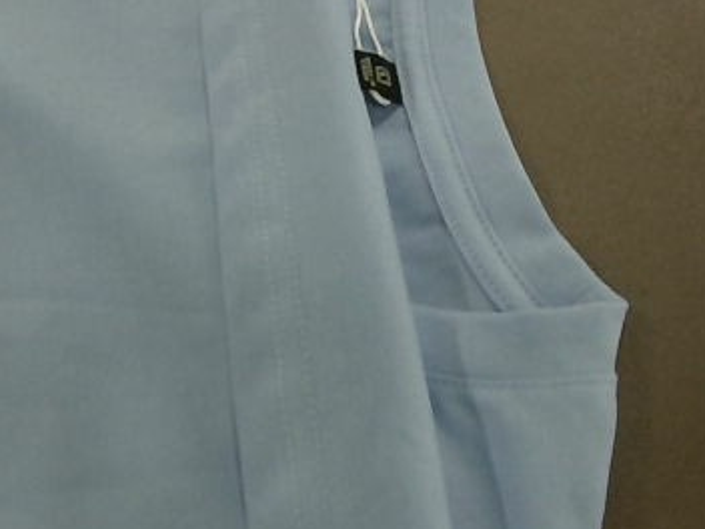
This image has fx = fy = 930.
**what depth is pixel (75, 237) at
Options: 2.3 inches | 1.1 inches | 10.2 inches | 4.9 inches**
10.2 inches

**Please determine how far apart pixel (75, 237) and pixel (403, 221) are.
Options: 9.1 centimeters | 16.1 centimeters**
9.1 centimeters

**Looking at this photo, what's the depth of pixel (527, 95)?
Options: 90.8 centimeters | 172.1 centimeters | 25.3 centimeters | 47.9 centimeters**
25.3 centimeters

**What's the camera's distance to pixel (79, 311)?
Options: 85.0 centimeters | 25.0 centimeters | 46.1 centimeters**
25.0 centimeters

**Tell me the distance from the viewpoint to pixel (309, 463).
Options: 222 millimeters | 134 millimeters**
222 millimeters

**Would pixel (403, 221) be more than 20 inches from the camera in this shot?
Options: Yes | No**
No

